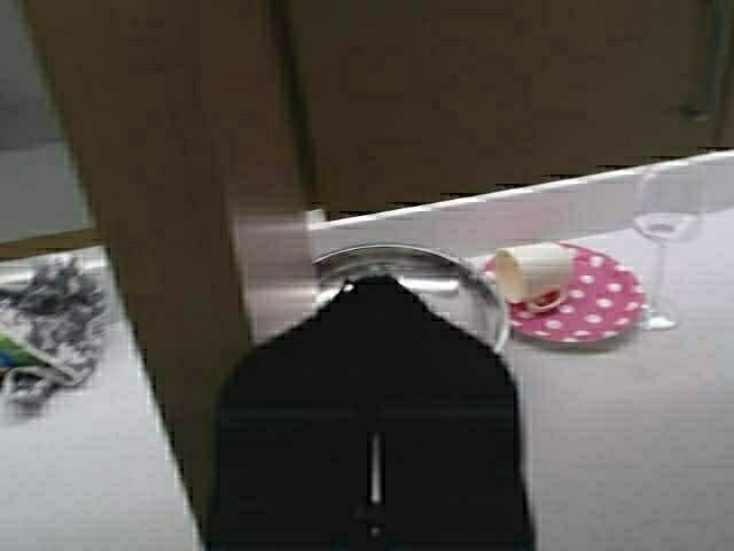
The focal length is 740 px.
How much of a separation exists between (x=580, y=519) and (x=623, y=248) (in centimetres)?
44.8

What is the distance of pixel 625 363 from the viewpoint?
87.6cm

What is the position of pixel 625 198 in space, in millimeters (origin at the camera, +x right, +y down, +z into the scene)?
(319, -83, 1033)

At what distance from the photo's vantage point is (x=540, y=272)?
3.107 ft

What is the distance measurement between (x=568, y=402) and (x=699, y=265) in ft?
1.083

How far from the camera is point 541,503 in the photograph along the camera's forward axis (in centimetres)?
72.4

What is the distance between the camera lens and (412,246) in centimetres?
96.7

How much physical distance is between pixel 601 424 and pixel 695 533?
0.146m

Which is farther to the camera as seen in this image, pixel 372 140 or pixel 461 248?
pixel 461 248

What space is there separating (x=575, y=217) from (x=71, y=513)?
2.360ft

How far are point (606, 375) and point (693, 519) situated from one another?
0.639 ft

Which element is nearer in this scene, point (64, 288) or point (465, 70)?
point (465, 70)

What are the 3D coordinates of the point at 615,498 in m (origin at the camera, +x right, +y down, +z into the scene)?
(0.215, 0.240, 0.727)

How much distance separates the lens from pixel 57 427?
2.683 feet

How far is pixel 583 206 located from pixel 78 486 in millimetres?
716

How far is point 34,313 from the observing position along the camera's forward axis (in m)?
0.852

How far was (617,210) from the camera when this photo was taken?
1.043 metres

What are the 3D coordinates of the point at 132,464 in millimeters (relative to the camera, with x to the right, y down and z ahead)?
(-281, 219, 775)

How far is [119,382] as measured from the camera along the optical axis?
2.853 ft

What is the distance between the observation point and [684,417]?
80.9 centimetres

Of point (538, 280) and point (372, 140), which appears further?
point (538, 280)
